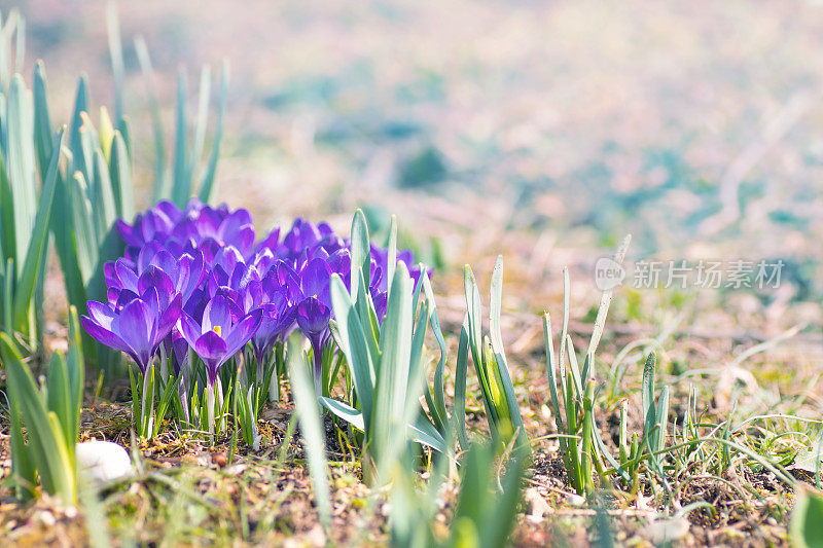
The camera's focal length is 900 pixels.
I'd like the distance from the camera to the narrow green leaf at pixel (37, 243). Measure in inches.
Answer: 25.1 inches from the camera.
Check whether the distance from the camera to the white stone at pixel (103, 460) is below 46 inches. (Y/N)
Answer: Y.
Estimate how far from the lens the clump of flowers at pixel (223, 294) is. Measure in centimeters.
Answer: Somewhere near 55.2 centimeters.
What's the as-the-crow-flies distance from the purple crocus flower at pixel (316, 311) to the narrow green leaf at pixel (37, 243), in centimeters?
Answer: Looks like 22.3 centimeters.
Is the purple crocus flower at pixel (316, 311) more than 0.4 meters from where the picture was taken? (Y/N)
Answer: Y.
